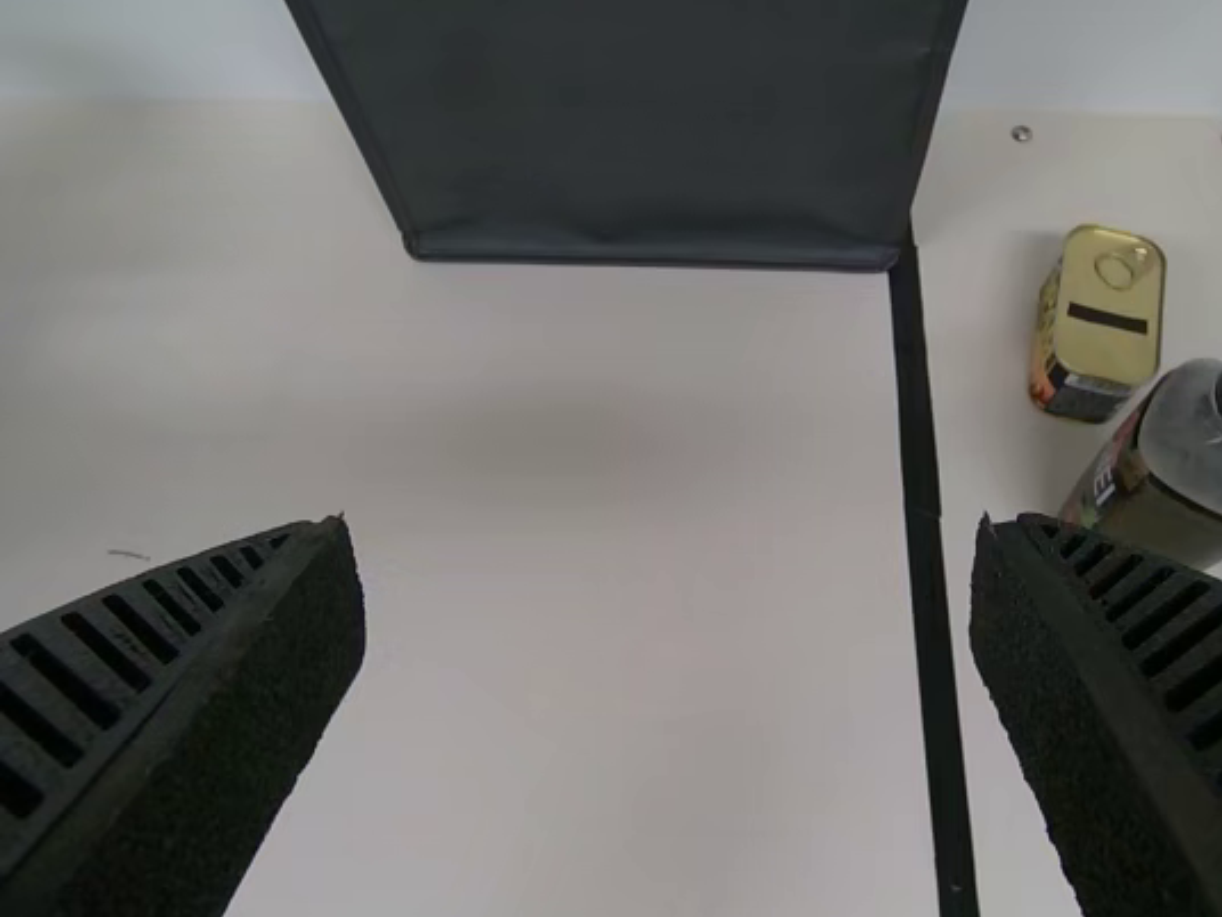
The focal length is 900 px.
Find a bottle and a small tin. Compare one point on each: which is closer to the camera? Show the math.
Bottle: pixel (1202, 468), depth ~ 34.2 cm
Small tin: pixel (1102, 302), depth ~ 47.4 cm
Comparison: 34.2 < 47.4
Answer: bottle
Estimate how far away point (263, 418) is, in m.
0.490
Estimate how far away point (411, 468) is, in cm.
47.9
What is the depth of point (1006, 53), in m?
0.553
